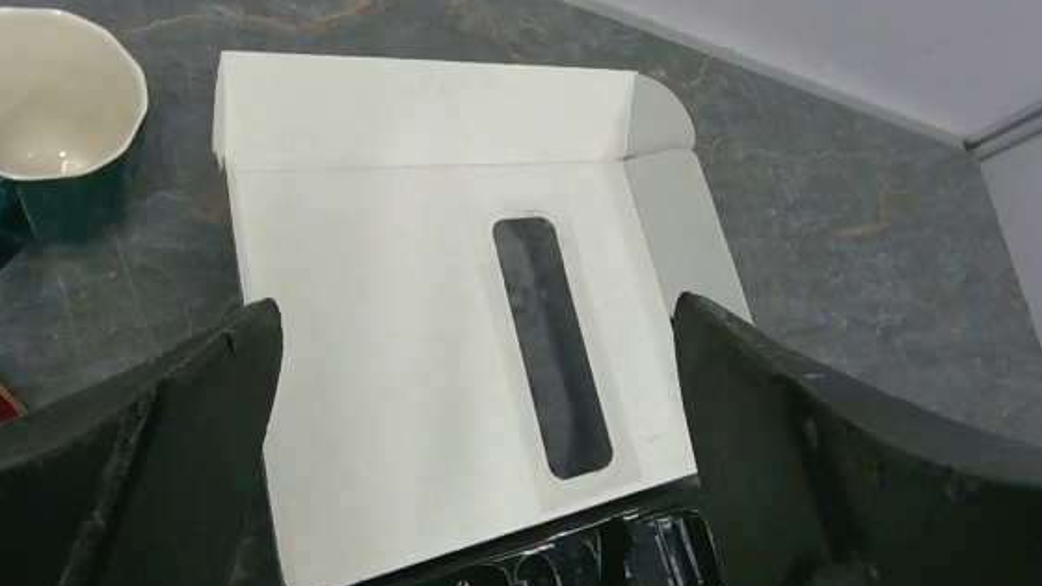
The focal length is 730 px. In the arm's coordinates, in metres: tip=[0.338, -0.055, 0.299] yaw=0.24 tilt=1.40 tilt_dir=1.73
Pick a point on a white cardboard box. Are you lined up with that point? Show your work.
White cardboard box: pixel (376, 168)
Going straight down, the gripper lands at: (247, 501)
Offset right in the image ≈ 0.033 m
Offset up in the image ≈ 0.171 m
Image right, in the arm's axes = (cos(yaw), sin(yaw)) = (cos(0.24), sin(0.24)) = (0.971, 0.238)
Image up, in the arm's axes = (-sin(yaw), cos(yaw)) = (-0.238, 0.971)
Move = offset right × image right + offset up × image up = 0.033 × (0.971, 0.238) + 0.171 × (-0.238, 0.971) = (-0.009, 0.174) m
Goal = tip + move = (0.338, -0.055) + (-0.009, 0.174) = (0.329, 0.119) m
Distance to move = √((-0.009)² + 0.174²) = 0.174 m
Lined up (within 0.02 m)? 0.174 ≥ 0.02, so no
